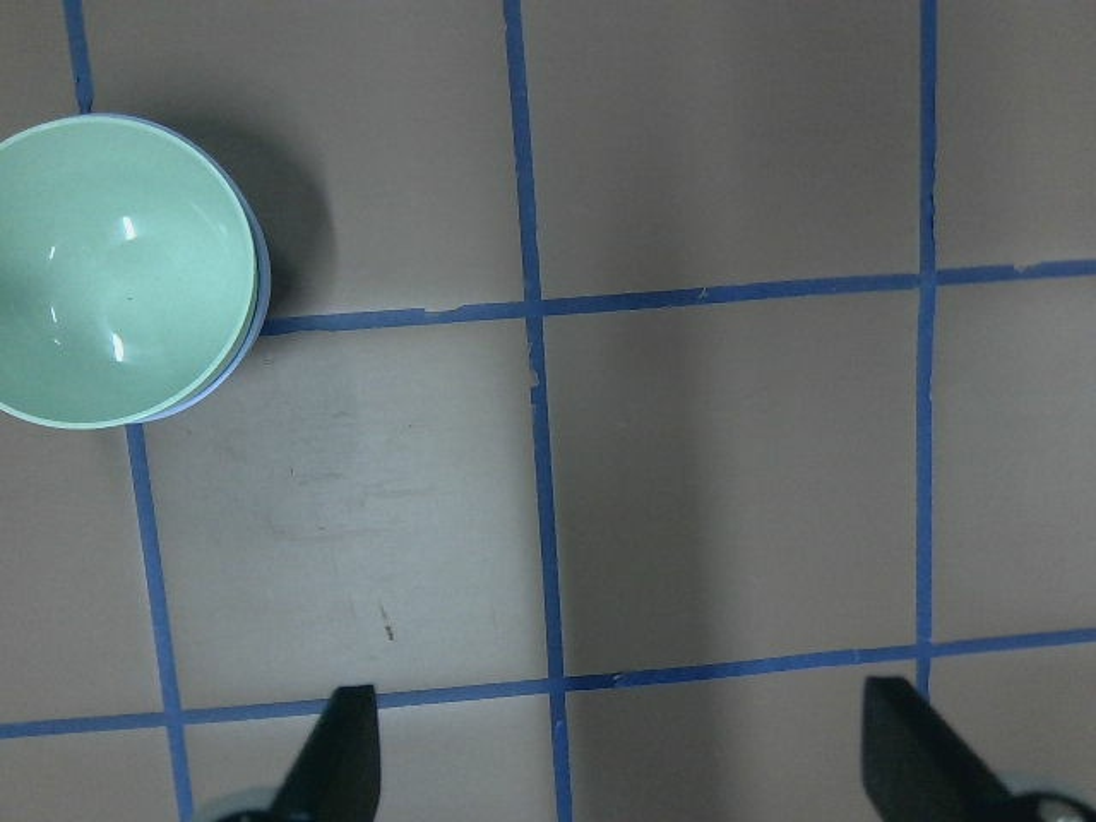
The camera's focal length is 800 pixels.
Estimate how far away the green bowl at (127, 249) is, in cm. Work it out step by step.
Real span: about 15.4 cm
Opposite edges: (128, 117), (128, 422)
Span in the image = 422 - 117 = 305 px
Distance = focal length * real span / span in the image = 800 * 15.4 / 305 = 40.4 cm
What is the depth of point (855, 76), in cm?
45.2
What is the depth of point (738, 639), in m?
0.531
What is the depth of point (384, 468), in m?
0.489
